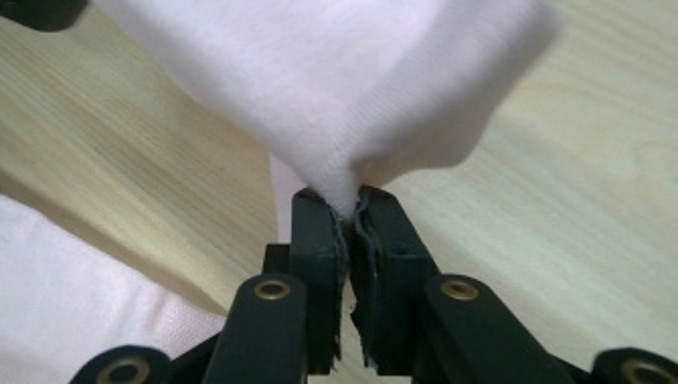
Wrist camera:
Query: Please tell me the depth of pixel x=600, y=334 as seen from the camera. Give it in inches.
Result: about 5.7 in
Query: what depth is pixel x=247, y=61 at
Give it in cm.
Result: about 7.4 cm
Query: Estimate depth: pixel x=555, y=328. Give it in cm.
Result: about 14.5 cm
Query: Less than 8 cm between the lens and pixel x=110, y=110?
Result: no
